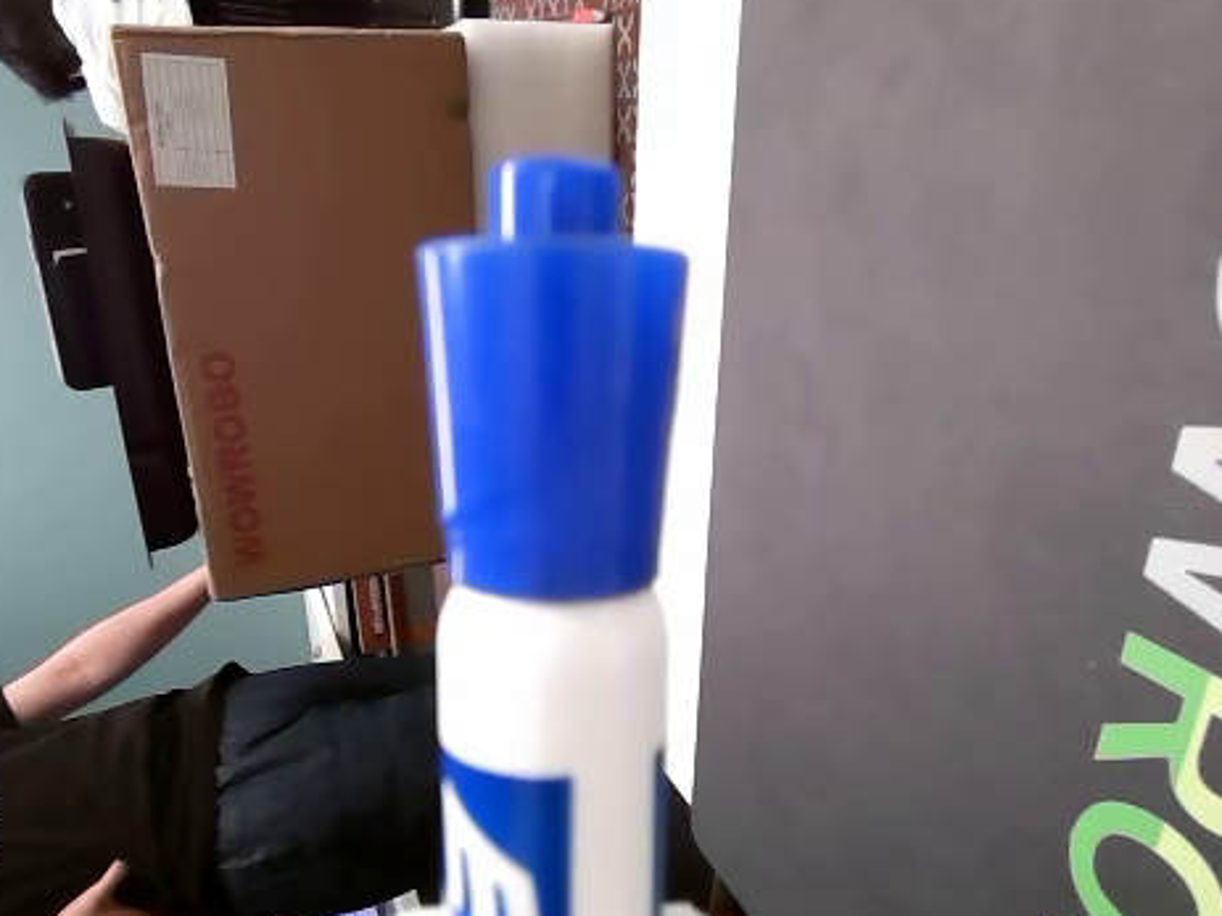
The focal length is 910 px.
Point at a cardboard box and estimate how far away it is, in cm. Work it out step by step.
Location: (304, 154)
Opposite edges: (289, 30), (331, 580)
Span in the image = √((331 - 289)² + (580 - 30)²) = 552 px
Real span ≈ 35.8 cm
Depth = focal length × real span / span in the image = 910 × 35.8 / 552 = 59.0 cm
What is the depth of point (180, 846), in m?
0.855
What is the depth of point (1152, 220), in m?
0.182
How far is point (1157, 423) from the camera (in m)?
0.187
